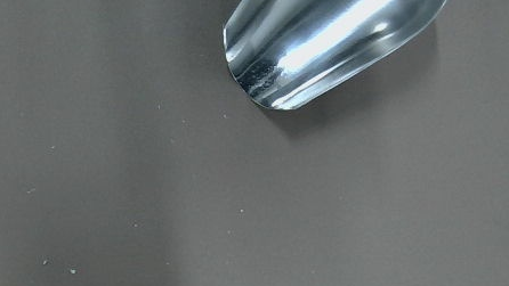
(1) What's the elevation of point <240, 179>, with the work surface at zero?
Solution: It's 0 centimeters up.
